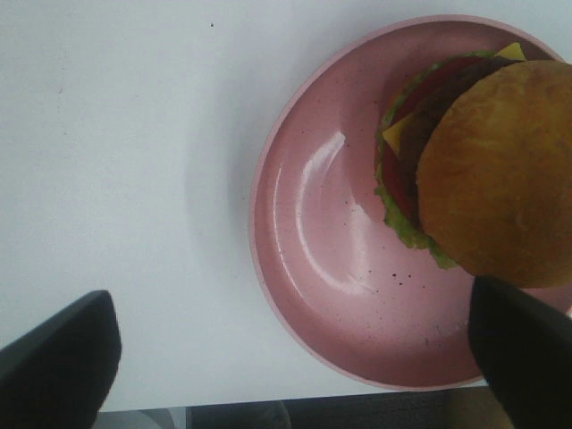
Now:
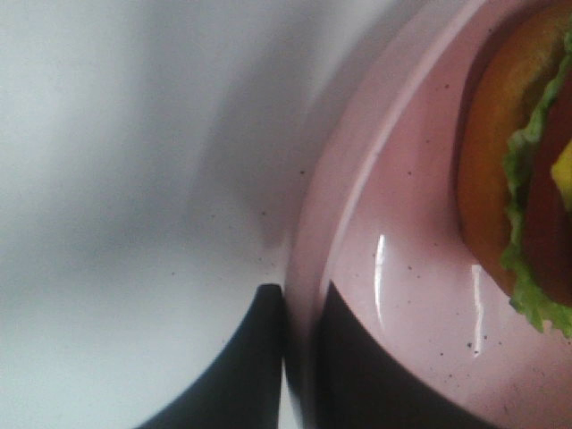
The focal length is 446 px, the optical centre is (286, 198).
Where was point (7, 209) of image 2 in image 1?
[119, 202]
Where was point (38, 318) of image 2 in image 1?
[136, 256]
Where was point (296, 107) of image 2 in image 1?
[246, 141]
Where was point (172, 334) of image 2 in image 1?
[203, 271]
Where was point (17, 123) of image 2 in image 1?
[120, 164]
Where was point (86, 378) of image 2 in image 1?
[161, 293]
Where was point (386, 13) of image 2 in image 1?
[286, 86]
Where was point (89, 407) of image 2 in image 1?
[165, 312]
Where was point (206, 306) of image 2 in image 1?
[219, 255]
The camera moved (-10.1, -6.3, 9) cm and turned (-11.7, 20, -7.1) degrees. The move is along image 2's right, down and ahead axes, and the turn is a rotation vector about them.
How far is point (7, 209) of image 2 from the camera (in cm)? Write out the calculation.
Match in image 1: (119, 202)
Lens distortion: small
With the camera's turn undone = (119, 202) rotated by (11.7, -20, 7.1) degrees = (-96, 61)
Parallax in y = 61 − 209 = -148 px
Pixels from centre = 61 − 198 = -137 px
Depth = (focal length × move down − pixels from centre × move ahead) ÷ parallax = (446 × (-6.3) − (-137) × 9) ÷ (-148) = (-2809.8 − (-1233)) ÷ (-148) = -1576.8 ÷ (-148) = 10.7 cm
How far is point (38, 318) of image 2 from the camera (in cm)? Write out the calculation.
Match in image 1: (136, 256)
Lens distortion: small
With the camera's turn undone = (136, 256) rotated by (11.7, -20, 7.1) degrees = (-71, 132)
Parallax in y = 132 − 318 = -186 px
Pixels from centre = 132 − 198 = -66 px
Depth = (focal length × move down − pixels from centre × move ahead) ÷ parallax = (446 × (-6.3) − (-66) × 9) ÷ (-186) = (-2809.8 − (-594)) ÷ (-186) = -2215.8 ÷ (-186) = 11.9 cm
